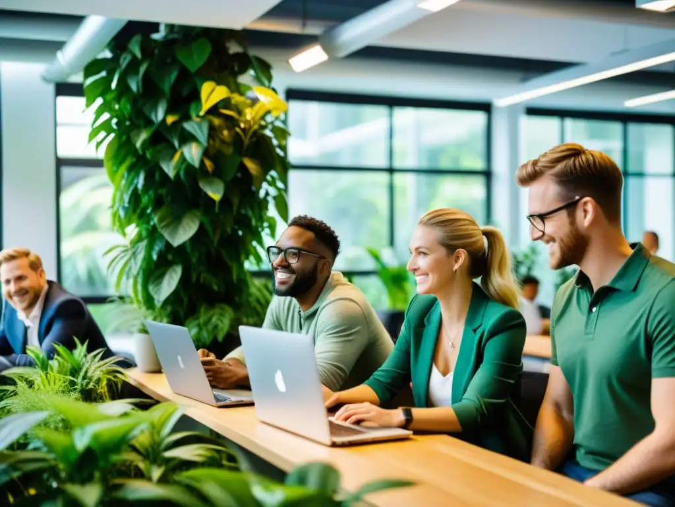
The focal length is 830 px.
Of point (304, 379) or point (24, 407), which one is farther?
point (24, 407)

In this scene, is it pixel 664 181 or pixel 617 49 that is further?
pixel 664 181

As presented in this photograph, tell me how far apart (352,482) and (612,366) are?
72 cm

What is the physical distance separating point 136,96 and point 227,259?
3.08 ft

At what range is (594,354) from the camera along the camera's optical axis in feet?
6.74

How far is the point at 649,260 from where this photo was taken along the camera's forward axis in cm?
205

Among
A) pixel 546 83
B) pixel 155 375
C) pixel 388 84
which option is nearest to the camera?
pixel 155 375

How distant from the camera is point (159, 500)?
1.56 m

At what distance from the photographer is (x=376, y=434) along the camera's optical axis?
6.86 ft

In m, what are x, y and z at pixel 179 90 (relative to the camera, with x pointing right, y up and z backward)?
(-0.79, 0.82, -4.14)

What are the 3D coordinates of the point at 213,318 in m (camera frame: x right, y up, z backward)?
(-0.62, -0.33, -4.15)

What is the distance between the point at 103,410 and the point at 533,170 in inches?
49.2

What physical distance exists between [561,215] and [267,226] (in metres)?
2.55

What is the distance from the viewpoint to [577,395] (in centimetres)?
214

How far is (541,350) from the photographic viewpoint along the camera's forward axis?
14.9ft

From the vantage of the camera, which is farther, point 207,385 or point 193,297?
point 193,297

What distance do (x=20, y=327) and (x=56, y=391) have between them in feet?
5.10

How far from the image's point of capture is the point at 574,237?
210 cm

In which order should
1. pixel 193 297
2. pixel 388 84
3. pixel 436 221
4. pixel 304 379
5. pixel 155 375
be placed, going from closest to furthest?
1. pixel 304 379
2. pixel 436 221
3. pixel 155 375
4. pixel 193 297
5. pixel 388 84

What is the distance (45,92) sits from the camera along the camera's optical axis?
6984mm

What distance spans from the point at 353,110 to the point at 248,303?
171 inches

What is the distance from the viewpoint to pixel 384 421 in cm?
219

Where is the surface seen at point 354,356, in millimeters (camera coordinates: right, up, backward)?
(61, -360, -2883)
